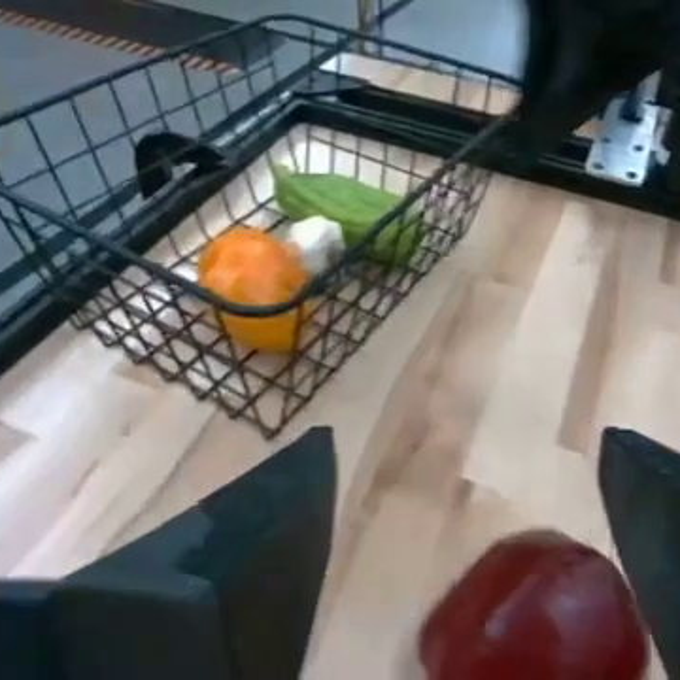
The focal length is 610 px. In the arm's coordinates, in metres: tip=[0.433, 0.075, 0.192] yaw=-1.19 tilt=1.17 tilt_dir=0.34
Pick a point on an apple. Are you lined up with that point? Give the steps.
Apple: at (537, 605)
Going straight down, the gripper lands: below the image
Gap right in the image: about 0.045 m
Gap up in the image: about 0.028 m
Image right, in the arm's axes = (cos(yaw), sin(yaw)) = (cos(-1.19), sin(-1.19)) = (0.372, -0.928)
Image up, in the arm's axes = (-sin(yaw), cos(yaw)) = (0.928, 0.372)
Move = gap right * image right + gap up * image up = 0.045 * (0.372, -0.928) + 0.028 * (0.928, 0.372) = (0.043, -0.031) m
Goal = tip + move = (0.433, 0.075) + (0.043, -0.031) = (0.476, 0.044) m
Distance to move = sqrt(0.043^2 + (-0.031)^2) = 0.053 m
Lined up (within 0.02 m)? 0.053 >= 0.02, so no
